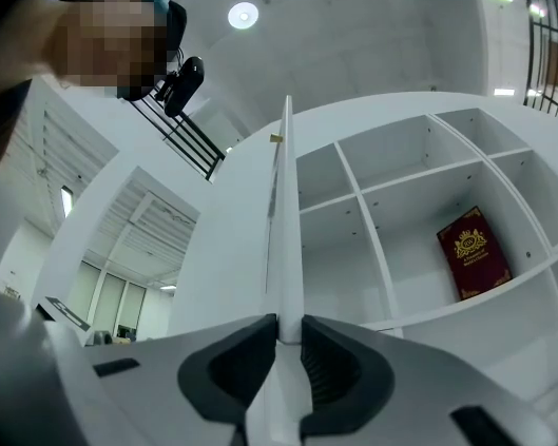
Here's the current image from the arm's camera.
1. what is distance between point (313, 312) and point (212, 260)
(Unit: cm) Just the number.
80.8
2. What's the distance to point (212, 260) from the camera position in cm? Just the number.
105.6
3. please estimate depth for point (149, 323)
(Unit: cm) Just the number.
443.1
